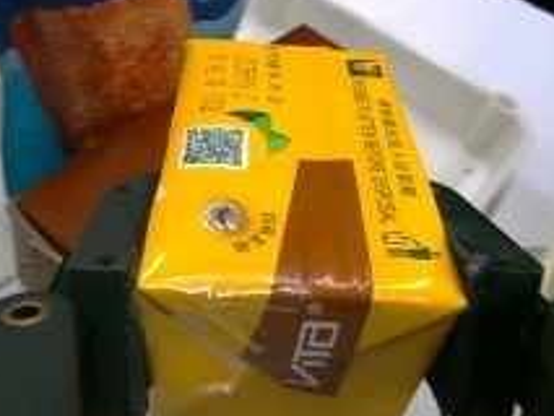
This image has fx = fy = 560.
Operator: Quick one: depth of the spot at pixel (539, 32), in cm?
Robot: 49.2 cm
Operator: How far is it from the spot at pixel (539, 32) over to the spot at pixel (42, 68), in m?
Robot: 0.431 m
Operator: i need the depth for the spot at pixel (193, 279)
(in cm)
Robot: 7.1 cm
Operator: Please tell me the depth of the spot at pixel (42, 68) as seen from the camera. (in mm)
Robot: 201 mm
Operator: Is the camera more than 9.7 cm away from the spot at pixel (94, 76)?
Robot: Yes
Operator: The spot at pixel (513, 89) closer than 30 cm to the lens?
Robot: No
